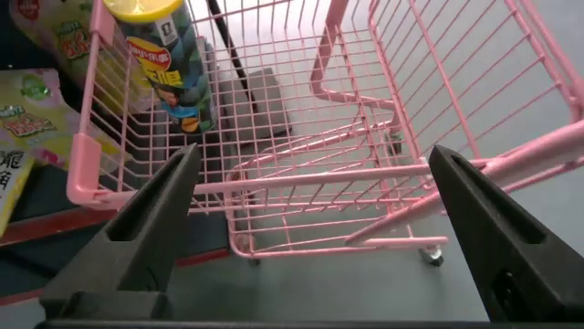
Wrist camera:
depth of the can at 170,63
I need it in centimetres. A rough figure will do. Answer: 31 centimetres
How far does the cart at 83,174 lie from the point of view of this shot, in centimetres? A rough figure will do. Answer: 30 centimetres
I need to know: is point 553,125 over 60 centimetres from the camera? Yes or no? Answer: yes
